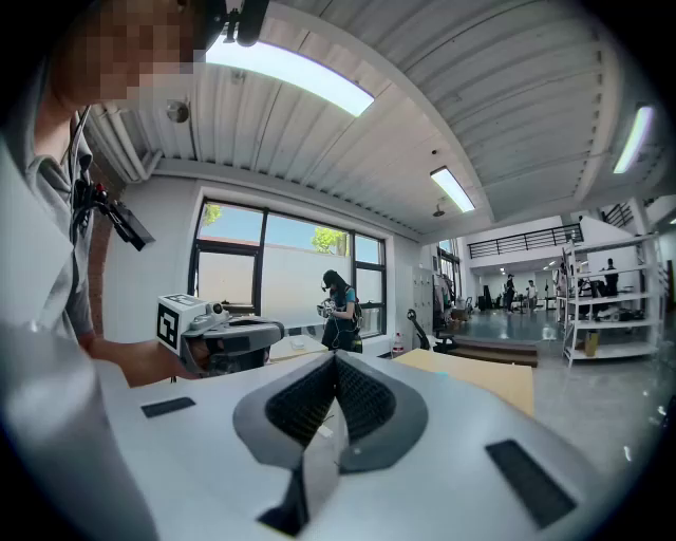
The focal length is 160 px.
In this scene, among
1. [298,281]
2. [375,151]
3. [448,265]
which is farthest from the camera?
[448,265]

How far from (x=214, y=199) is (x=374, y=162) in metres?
2.224

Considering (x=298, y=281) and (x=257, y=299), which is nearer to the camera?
(x=257, y=299)

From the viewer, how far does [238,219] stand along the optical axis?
6.745 ft

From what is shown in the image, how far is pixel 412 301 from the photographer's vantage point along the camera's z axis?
9.534ft

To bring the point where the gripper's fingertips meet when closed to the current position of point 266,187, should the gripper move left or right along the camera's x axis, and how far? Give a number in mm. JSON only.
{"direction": "left", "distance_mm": 953}

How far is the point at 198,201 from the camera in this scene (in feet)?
5.065

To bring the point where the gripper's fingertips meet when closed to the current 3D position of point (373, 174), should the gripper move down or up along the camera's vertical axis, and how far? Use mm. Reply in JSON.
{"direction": "up", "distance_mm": 1387}

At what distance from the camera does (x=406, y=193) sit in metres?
2.329

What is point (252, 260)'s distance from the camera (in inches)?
84.73

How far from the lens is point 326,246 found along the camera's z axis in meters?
2.859

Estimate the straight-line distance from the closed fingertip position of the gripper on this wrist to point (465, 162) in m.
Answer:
2.245

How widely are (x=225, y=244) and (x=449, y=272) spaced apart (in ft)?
21.837

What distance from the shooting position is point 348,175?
2004 millimetres

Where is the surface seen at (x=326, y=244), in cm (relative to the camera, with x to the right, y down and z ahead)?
(-19.2, -50.6, 286.3)

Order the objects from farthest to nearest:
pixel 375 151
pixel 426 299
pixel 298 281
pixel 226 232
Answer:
pixel 426 299 > pixel 298 281 > pixel 226 232 > pixel 375 151

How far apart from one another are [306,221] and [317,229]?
24.6 centimetres

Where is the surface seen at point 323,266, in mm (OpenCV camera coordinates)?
(-241, -100, 2783)

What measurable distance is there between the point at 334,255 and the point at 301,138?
6.302ft

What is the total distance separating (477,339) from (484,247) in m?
4.231

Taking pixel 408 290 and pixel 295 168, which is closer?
pixel 295 168

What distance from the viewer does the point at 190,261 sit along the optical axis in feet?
5.379

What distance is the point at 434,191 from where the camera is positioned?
217.2 cm

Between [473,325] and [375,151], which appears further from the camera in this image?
[473,325]

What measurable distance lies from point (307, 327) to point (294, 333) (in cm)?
24.9

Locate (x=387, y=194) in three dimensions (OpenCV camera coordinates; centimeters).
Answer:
(81.3, -127.3, 240.8)

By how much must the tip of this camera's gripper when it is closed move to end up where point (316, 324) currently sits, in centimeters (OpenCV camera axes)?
(-34.9, 82.9, 249.9)
